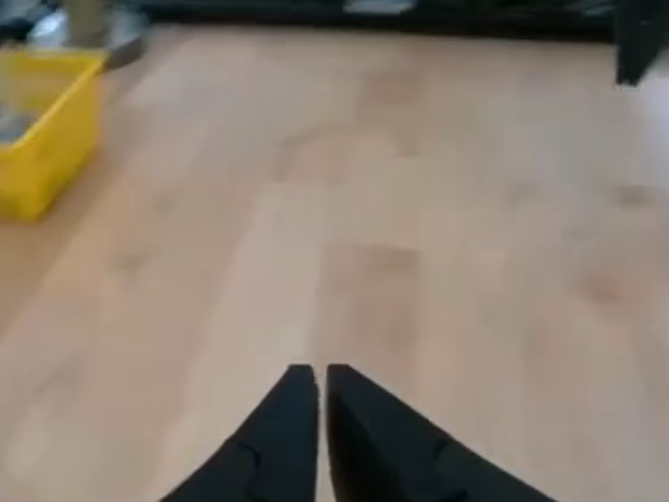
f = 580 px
Tell me the distance between the camera and the point at [454, 38]. Give it in cm. 51.9 cm
Tell me the distance between the camera and the point at [304, 431]. Give it in cm. 7.6 cm
Tell me the distance between the camera and the point at [311, 413]. Give it in cm. 8.2 cm
Tell me the distance between the camera and the point at [244, 458]. Give it in cm. 6.7 cm
Tell me the distance between the camera and the point at [359, 237]. Give it in cm. 31.8 cm
